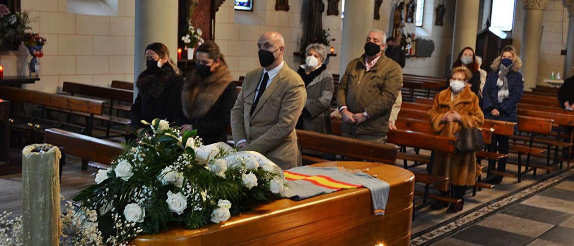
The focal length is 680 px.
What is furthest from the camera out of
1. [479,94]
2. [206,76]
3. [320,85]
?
[479,94]

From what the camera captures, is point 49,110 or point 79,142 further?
point 49,110

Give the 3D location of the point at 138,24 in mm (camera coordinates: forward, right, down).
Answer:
(7500, -1642, -1096)

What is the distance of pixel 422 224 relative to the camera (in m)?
5.71

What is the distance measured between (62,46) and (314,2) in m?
6.61

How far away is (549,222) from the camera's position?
6.07 metres

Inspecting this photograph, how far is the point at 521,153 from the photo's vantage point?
809cm

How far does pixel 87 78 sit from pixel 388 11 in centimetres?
989

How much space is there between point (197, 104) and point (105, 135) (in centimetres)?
491

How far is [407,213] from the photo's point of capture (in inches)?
140

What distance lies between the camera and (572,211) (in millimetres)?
6582

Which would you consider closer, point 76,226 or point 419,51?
point 76,226

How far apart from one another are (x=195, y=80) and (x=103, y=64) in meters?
6.61

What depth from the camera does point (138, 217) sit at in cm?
239

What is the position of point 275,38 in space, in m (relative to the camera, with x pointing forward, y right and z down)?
(4.15, -0.07, -0.52)

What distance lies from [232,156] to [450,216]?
3712 millimetres

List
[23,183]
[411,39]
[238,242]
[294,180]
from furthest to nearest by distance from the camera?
[411,39], [294,180], [238,242], [23,183]

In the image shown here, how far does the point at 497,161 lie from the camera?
26.1 feet

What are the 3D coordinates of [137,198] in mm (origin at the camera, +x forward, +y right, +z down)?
(2461, -542, 275)

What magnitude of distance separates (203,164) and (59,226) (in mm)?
678

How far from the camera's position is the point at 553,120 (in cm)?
823

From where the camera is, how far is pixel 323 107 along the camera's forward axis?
604 cm

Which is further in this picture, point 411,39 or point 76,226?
point 411,39
